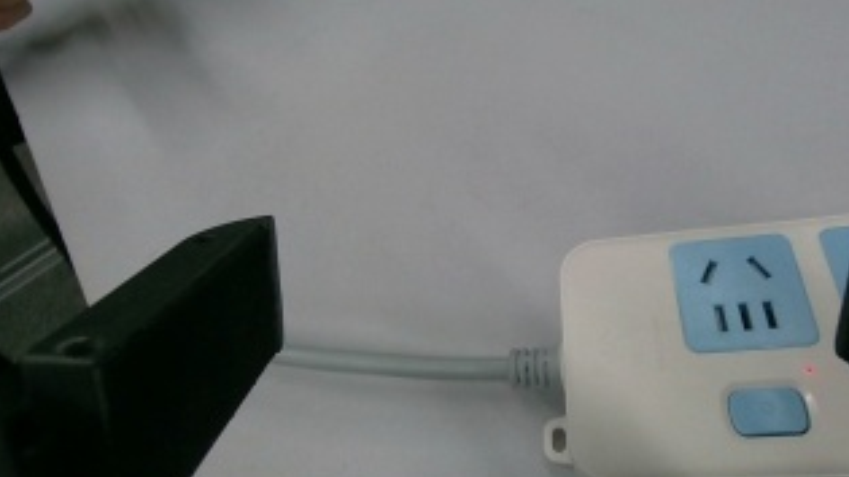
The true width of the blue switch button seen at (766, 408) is 1.1 cm.
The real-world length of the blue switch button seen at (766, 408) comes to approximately 1.8 cm.
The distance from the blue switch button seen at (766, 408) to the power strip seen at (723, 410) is 1.0 cm.
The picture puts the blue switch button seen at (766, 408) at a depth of 14.5 cm.
